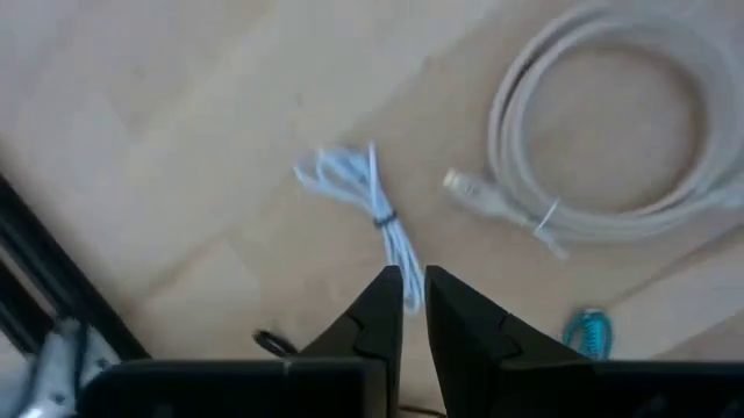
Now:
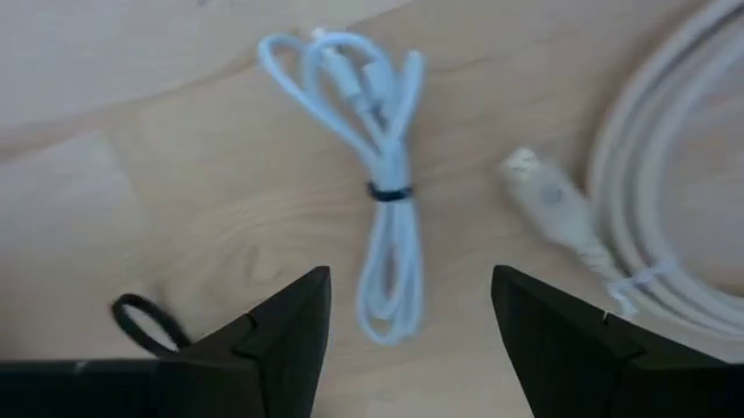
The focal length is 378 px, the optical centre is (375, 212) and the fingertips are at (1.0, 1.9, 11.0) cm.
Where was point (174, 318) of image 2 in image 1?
[285, 337]
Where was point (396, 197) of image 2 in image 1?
[387, 221]
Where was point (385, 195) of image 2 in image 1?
[382, 222]
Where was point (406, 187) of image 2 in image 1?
[391, 213]
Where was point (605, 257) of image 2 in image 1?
[522, 215]
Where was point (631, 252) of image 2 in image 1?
[532, 206]
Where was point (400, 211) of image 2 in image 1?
[393, 228]
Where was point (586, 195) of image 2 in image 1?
[495, 183]
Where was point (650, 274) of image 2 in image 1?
[549, 216]
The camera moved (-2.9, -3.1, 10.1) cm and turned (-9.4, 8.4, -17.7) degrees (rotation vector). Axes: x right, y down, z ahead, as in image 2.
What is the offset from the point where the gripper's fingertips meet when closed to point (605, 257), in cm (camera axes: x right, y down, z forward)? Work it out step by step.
Same point in image 1: (522, 215)
Lens distortion: small
Without the rotation = (522, 215) rotated by (9.4, -8.4, 17.7) degrees = (464, 189)
Parallax in x = 464 − 605 = -141 px
Pixels from centre = 464 − 375 = 89 px
Depth = (focal length × move right − pixels from centre × move ahead) ÷ parallax = (378 × (-2.9) − 89 × 10.1) ÷ (-141) = (-1096.2 − 898.9) ÷ (-141) = -1995.1 ÷ (-141) = 14.1 cm
Right of the camera = (x − centre x) × depth ÷ focal length = (605 − 375) × 14.1 ÷ 378 = 8.6 cm
Down from the camera = (y − centre y) × depth ÷ focal length = (257 − 212) × 14.1 ÷ 378 = 1.7 cm
Offset = (right, down, depth) − fingertips = (8.6, 1.7, 14.1) − (1.0, 1.9, 11.0) = (7.6, -0.2, 3.1) cm
Is that point where the fingertips would close? no
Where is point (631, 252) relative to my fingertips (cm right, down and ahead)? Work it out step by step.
Same point in image 1: (532, 206)
Lens distortion: small
Without the rotation = (532, 206) rotated by (9.4, -8.4, 17.7) degrees = (476, 184)
Parallax in x = 476 − 631 = -155 px
Pixels from centre = 476 − 375 = 101 px
Depth = (focal length × move right − pixels from centre × move ahead) ÷ parallax = (378 × (-2.9) − 101 × 10.1) ÷ (-155) = (-1096.2 − 1020.1) ÷ (-155) = -2116.3 ÷ (-155) = 13.7 cm
Right of the camera = (x − centre x) × depth ÷ focal length = (631 − 375) × 13.7 ÷ 378 = 9.3 cm
Down from the camera = (y − centre y) × depth ÷ focal length = (252 − 212) × 13.7 ÷ 378 = 1.4 cm
Offset = (right, down, depth) − fingertips = (9.3, 1.4, 13.7) − (1.0, 1.9, 11.0) = (8.3, -0.5, 2.7) cm
Is that point where the fingertips would close? no
